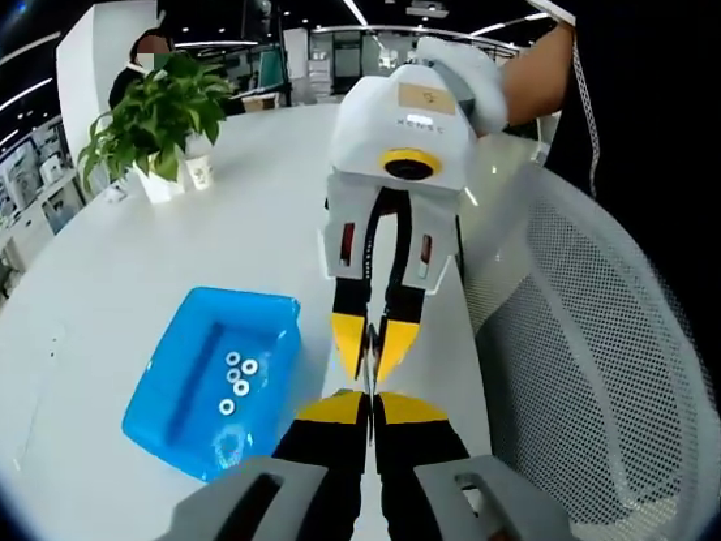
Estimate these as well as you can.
Q1. Range to the container at (175, 386)?
A1. 0.198 m

Q2. I'd like to know how much farther pixel (228, 226) is than pixel (483, 394) from where the camera is.
A2. 0.209 m

Q3. Next, the distance between the container at (175, 386) and pixel (161, 194).
A3. 0.522 m

Q4. What's the camera depth reading for pixel (309, 69)?
A4. 4.693 m

Q5. Report the depth difference of pixel (161, 194) with respect to pixel (419, 339).
A5. 0.252 m

